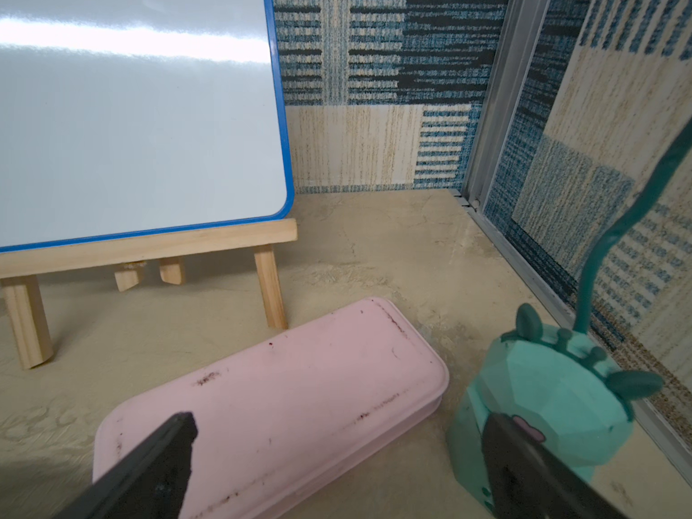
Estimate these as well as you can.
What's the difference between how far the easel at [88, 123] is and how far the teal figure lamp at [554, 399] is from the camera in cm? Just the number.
6.3

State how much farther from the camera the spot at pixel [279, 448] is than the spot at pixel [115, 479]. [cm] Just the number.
9.5

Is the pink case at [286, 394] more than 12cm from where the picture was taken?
Yes.

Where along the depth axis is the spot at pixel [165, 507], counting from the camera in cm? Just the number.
8.2

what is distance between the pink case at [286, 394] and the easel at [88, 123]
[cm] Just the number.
20.1

